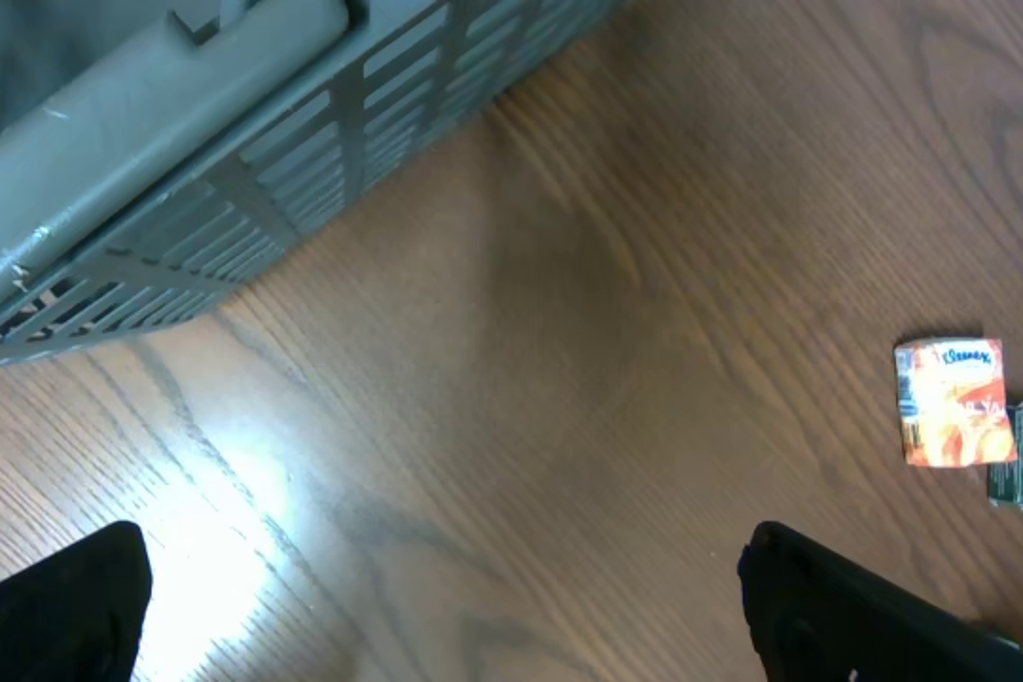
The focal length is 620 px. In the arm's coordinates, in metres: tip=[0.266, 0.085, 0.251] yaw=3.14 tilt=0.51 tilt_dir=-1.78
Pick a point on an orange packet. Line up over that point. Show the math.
Orange packet: pixel (951, 368)
Going straight down, the gripper lands at: (387, 420)
Gap right in the image ≈ 0.326 m
Gap up in the image ≈ 0.032 m
Image right, in the arm's axes = (cos(yaw), sin(yaw)) = (cos(3.14), sin(3.14)) = (-1.000, 0.002)
Image up, in the arm's axes = (-sin(yaw), cos(yaw)) = (-0.002, -1.000)
Move = gap right × image right + gap up × image up = 0.326 × (-1.000, 0.002) + 0.032 × (-0.002, -1.000) = (-0.326, -0.031) m
Goal = tip + move = (0.266, 0.085) + (-0.326, -0.031) = (-0.060, 0.054) m
Distance to move = √((-0.326)² + (-0.031)²) = 0.327 m
Already lined up (within 0.02 m)? 0.327 ≥ 0.02, so no
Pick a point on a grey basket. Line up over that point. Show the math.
Grey basket: pixel (163, 177)
Going straight down, the gripper lands at: (387, 420)
Gap right in the image ≈ -0.052 m
Gap up in the image ≈ 0.068 m
Image right, in the arm's axes = (cos(yaw), sin(yaw)) = (cos(3.14), sin(3.14)) = (-1.000, 0.002)
Image up, in the arm's axes = (-sin(yaw), cos(yaw)) = (-0.002, -1.000)
Move = gap right × image right + gap up × image up = -0.052 × (-1.000, 0.002) + 0.068 × (-0.002, -1.000) = (0.052, -0.068) m
Goal = tip + move = (0.266, 0.085) + (0.052, -0.068) = (0.318, 0.017) m
Distance to move = √(0.052² + (-0.068)²) = 0.086 m
Already lined up (within 0.02 m)? 0.086 ≥ 0.02, so no
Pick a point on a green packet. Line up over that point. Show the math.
Green packet: pixel (1014, 476)
Going straight down, the gripper lands at: (387, 420)
Gap right in the image ≈ 0.378 m
Gap up in the image ≈ -0.034 m
Image right, in the arm's axes = (cos(yaw), sin(yaw)) = (cos(3.14), sin(3.14)) = (-1.000, 0.002)
Image up, in the arm's axes = (-sin(yaw), cos(yaw)) = (-0.002, -1.000)
Move = gap right × image right + gap up × image up = 0.378 × (-1.000, 0.002) + (-0.034) × (-0.002, -1.000) = (-0.378, 0.035) m
Goal = tip + move = (0.266, 0.085) + (-0.378, 0.035) = (-0.112, 0.120) m
Distance to move = √((-0.378)² + 0.035²) = 0.380 m
Already lined up (within 0.02 m)? 0.380 ≥ 0.02, so no
